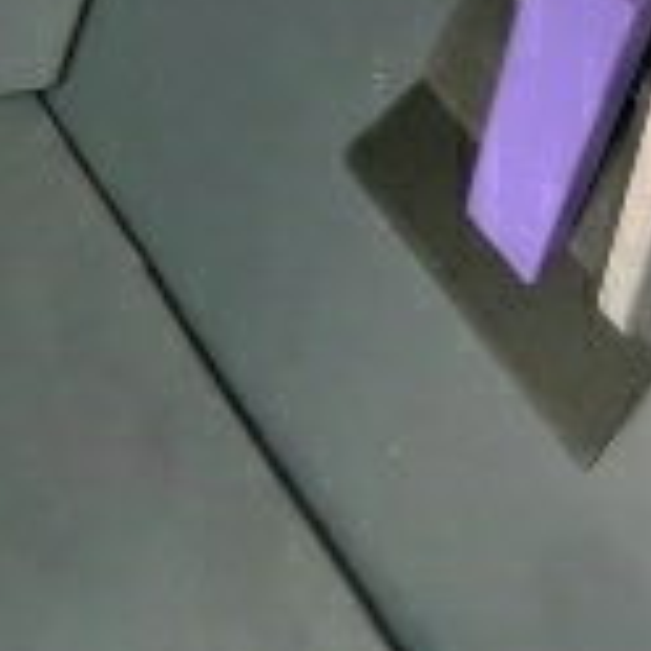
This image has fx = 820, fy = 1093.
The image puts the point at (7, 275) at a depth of 41.8 centimeters.
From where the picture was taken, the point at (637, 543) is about 29.2 centimeters away.
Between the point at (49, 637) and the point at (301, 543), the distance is 10.9 centimeters.
